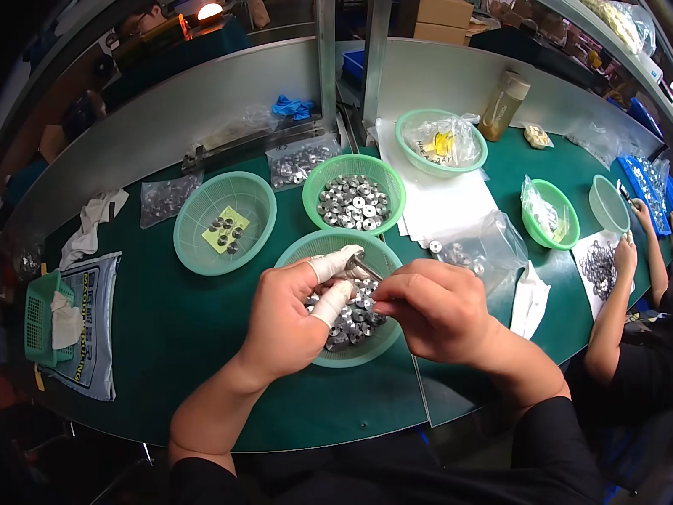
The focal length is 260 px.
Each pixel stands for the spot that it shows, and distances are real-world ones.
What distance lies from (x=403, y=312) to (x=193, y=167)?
0.511m

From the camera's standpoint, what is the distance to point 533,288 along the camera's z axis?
366 mm

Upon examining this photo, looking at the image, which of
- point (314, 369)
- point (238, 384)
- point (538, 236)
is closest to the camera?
point (238, 384)

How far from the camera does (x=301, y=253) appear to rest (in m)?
0.375

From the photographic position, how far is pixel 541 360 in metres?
0.229

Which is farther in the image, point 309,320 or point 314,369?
point 314,369

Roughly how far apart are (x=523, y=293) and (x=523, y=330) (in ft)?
0.222

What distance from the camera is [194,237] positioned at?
427 mm

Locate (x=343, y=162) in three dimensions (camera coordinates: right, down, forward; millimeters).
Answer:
(11, -169, 467)

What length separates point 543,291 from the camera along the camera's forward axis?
369 millimetres

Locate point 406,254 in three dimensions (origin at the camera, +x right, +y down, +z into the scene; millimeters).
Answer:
(115, 2, 414)

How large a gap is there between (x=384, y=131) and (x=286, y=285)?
45.3cm

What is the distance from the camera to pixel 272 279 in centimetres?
19.9

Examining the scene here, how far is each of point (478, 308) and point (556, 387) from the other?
243 mm

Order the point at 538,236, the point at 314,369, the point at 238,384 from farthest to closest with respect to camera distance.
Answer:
the point at 538,236 → the point at 314,369 → the point at 238,384

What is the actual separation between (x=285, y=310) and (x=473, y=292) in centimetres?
14.5

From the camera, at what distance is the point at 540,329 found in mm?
347

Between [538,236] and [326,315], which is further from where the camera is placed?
[538,236]

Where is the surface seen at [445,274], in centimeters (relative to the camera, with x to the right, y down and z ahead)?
(8.4, 1.7, 18.8)

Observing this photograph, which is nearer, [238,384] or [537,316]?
[238,384]

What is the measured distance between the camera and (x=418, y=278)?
0.185m

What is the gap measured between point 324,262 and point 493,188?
45.2cm

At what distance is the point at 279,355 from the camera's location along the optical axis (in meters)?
0.191
